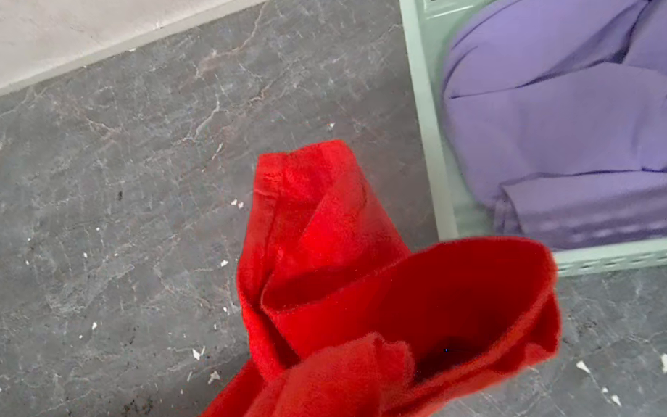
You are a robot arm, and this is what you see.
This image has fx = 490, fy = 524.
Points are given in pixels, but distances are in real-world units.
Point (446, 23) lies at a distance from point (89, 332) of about 41.5 cm.
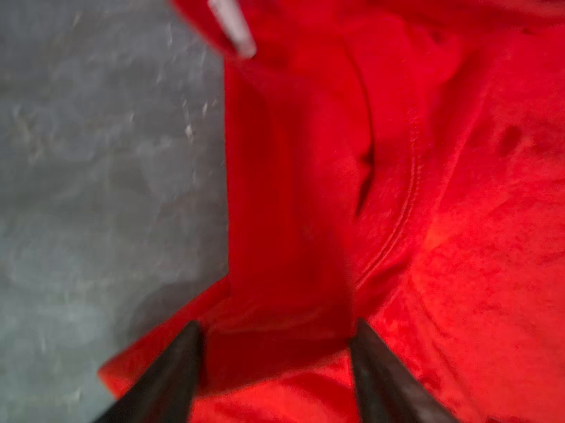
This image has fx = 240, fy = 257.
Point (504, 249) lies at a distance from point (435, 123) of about 6.6 cm.
